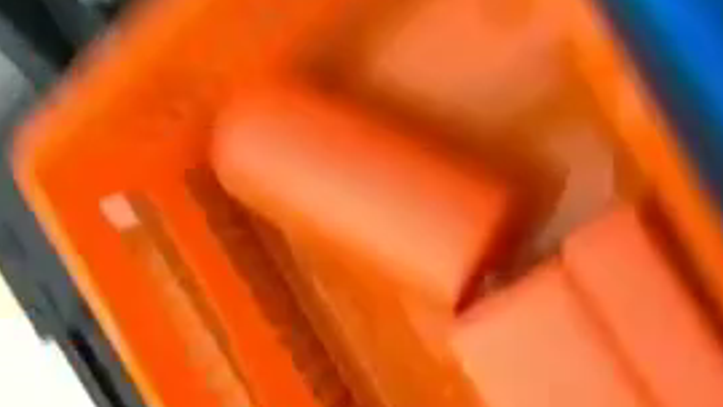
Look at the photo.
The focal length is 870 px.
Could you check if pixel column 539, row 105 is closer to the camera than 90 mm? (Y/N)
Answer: N
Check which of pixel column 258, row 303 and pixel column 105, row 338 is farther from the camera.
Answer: pixel column 105, row 338
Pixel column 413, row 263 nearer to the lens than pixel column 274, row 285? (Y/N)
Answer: Y
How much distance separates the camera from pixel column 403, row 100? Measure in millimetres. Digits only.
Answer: 193
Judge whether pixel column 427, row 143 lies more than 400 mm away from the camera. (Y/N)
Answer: N
